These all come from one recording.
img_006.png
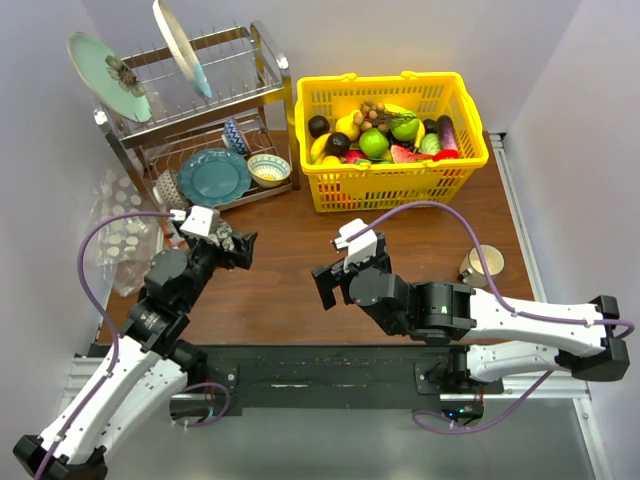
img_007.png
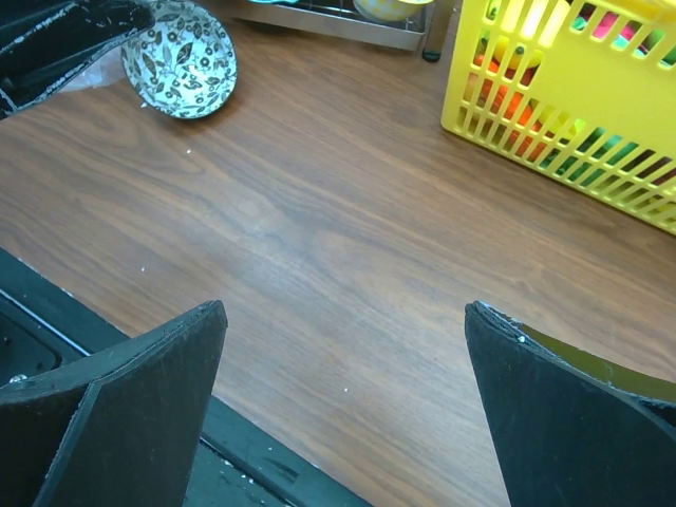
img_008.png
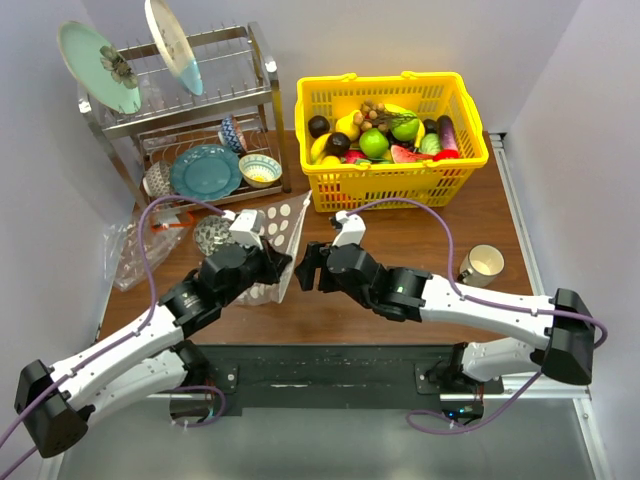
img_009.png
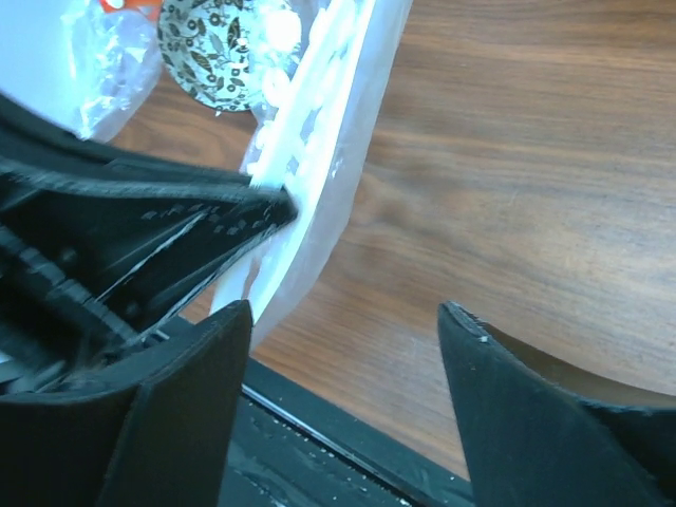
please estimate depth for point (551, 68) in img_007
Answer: 32.8 cm
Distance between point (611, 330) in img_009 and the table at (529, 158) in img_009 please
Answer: 12.9 cm
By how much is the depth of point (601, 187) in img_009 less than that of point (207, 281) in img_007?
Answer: 14.5 cm
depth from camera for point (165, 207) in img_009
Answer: 14.3 cm
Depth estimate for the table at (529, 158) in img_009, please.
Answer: 29.7 cm
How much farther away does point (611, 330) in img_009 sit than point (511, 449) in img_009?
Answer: 17.9 cm
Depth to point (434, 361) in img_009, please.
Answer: 31.3 cm
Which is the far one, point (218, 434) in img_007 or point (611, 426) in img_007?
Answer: Point (218, 434) in img_007
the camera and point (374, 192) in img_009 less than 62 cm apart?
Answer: Yep
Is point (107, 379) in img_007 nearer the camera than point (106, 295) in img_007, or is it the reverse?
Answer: Point (107, 379) in img_007
